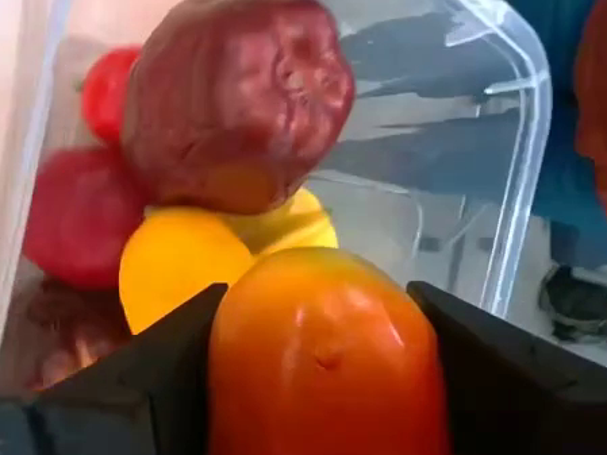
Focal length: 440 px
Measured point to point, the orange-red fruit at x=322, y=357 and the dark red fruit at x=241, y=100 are 7.7 cm apart.
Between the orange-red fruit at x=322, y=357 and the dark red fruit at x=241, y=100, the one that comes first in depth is the orange-red fruit.
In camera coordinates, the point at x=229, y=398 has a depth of 7.7 cm.
